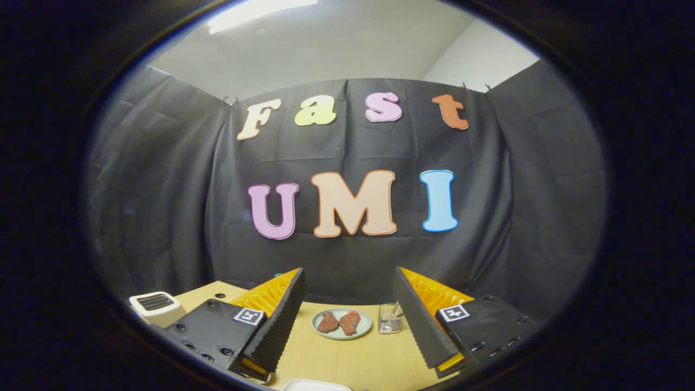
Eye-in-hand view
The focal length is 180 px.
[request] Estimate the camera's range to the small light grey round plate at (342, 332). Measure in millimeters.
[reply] 420 mm
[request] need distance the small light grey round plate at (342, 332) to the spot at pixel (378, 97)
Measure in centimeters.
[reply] 122.9 cm
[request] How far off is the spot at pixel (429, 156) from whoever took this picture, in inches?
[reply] 29.8 in
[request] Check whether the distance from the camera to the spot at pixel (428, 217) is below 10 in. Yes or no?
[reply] no
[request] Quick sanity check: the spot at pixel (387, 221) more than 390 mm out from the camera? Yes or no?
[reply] yes
